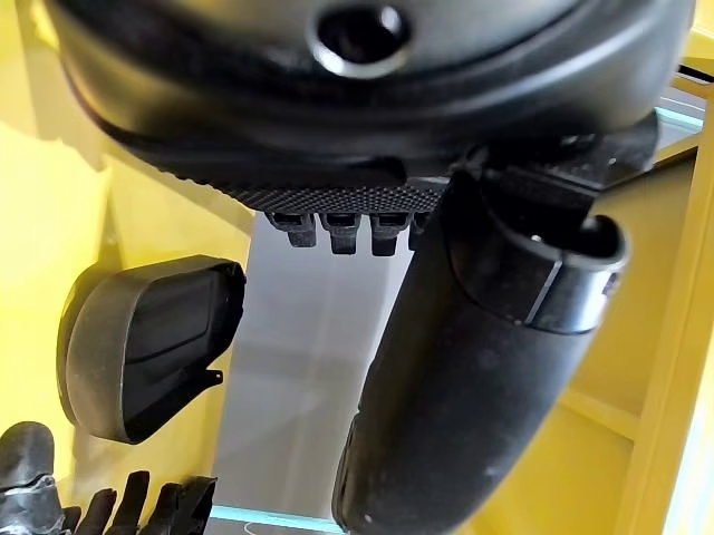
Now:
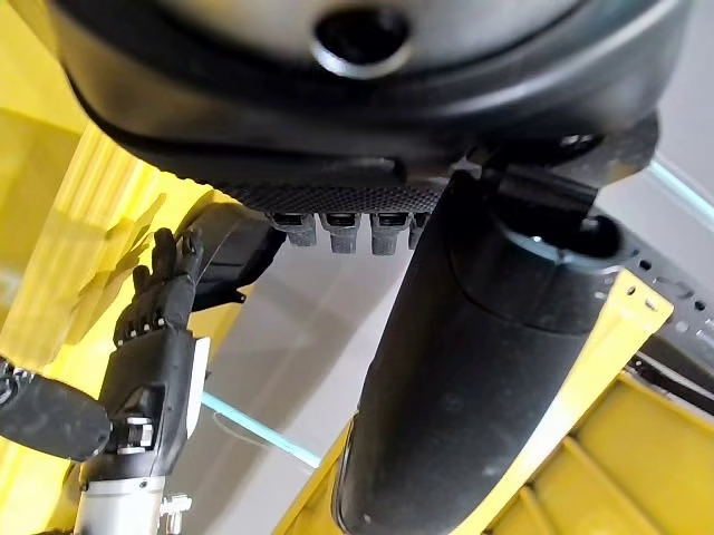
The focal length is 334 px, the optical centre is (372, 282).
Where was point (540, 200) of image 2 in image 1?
on the gripper
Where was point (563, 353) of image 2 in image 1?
on the gripper
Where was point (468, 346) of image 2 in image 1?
on the gripper
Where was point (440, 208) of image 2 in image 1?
on the gripper
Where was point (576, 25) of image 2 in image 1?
on the gripper
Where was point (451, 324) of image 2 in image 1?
on the gripper
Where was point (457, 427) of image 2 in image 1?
on the gripper
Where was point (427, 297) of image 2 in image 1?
on the gripper
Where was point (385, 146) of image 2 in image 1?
on the gripper
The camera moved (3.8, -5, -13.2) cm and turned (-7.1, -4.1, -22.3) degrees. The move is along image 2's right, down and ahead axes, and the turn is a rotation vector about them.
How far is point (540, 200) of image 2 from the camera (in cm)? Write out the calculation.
In image 1: it moves with the camera, so can't triangulate
Depth ~ 5.6 cm
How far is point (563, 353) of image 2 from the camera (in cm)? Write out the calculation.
In image 1: it moves with the camera, so can't triangulate
Depth ~ 6.4 cm
